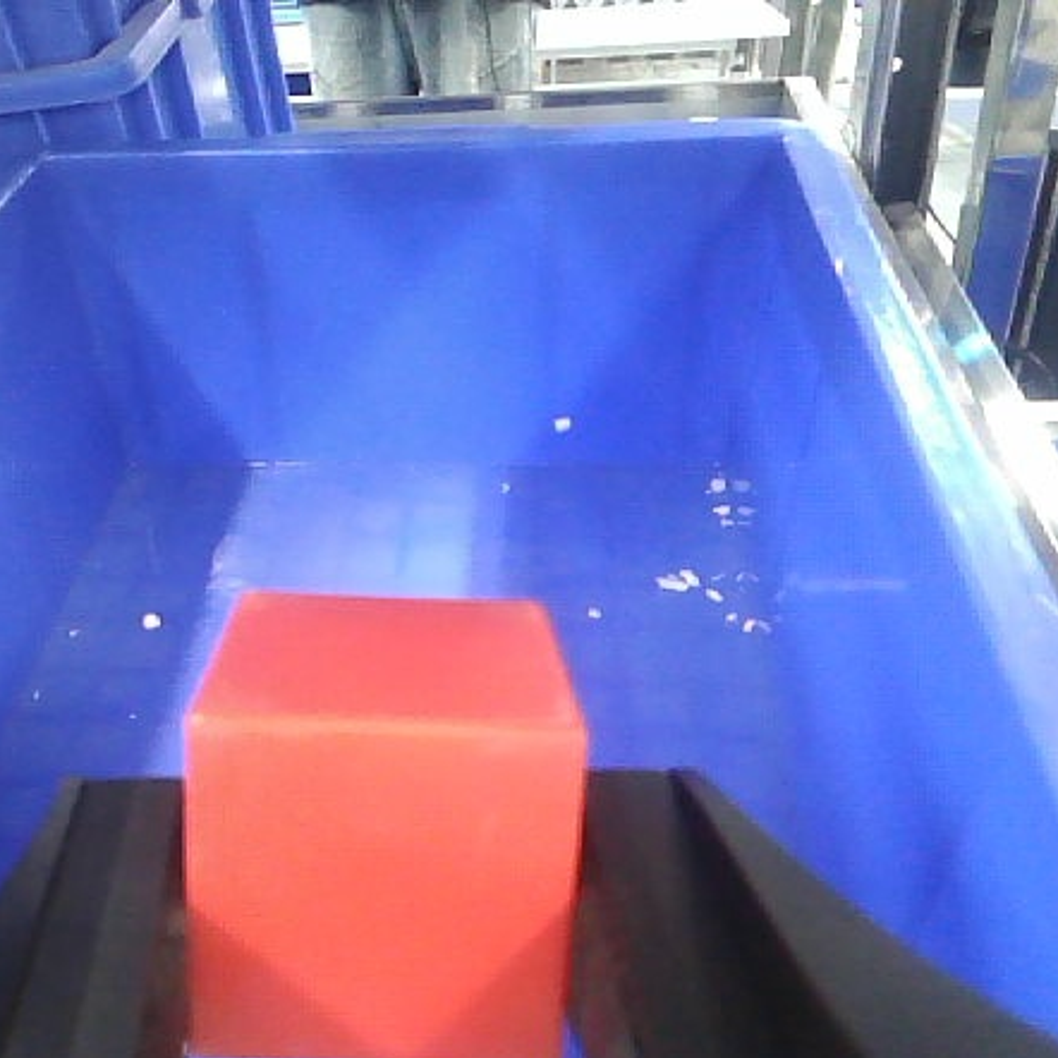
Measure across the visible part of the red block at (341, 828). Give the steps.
Real size ≈ 3.5 cm
Edge pixels: (186, 823), (578, 837)
Apparent size = √((578 - 186)² + (837 - 823)²) = 392 px
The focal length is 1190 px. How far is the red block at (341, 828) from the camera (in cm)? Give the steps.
Distance from the camera = focal length · real size / apparent size = 1190 · 3.5 / 392 = 10.6 cm
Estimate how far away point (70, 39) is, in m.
0.530
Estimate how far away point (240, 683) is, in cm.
11.0
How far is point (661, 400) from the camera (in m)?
0.563
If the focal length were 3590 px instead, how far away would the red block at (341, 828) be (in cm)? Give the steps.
Distance from the camera = focal length · real size / apparent size = 3590 · 3.5 / 392 = 32.1 cm
